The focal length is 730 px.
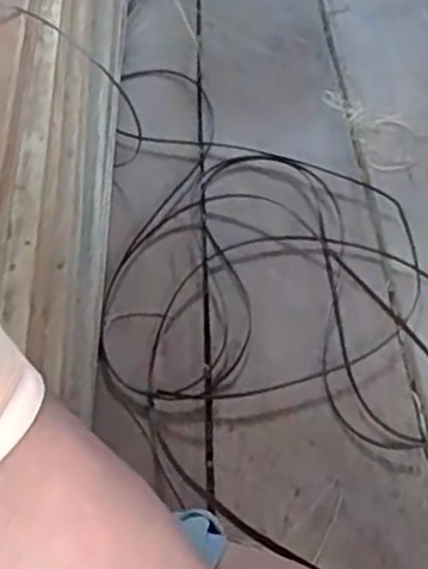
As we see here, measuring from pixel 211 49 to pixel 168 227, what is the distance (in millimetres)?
579

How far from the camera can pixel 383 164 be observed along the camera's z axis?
1.193 meters

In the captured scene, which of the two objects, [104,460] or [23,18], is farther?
[23,18]

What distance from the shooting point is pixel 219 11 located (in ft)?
5.085

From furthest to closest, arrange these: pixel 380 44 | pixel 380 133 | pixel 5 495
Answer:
pixel 380 44 → pixel 380 133 → pixel 5 495

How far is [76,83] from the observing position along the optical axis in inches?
40.54

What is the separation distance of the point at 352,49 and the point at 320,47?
65mm

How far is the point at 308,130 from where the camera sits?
50.27 inches

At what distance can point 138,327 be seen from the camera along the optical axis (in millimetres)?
1002

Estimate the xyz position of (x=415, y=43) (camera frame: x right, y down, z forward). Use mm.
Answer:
(392, -471, 1386)

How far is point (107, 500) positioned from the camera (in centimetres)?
28.3

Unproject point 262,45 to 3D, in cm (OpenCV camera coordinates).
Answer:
(10.0, -48.9, 146.2)

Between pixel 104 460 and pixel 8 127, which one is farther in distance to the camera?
pixel 8 127

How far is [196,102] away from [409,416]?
2.288ft

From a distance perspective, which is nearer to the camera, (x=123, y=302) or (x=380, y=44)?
(x=123, y=302)

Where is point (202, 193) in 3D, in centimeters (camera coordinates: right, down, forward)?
(-1.9, -14.6, 114.9)

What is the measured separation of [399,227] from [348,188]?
108 millimetres

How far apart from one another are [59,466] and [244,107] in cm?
112.6

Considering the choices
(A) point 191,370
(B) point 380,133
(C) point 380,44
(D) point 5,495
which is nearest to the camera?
(D) point 5,495

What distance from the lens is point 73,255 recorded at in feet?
2.919

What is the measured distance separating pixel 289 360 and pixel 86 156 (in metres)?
0.398

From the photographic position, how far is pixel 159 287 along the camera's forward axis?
105.0cm

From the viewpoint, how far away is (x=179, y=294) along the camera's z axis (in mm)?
1040
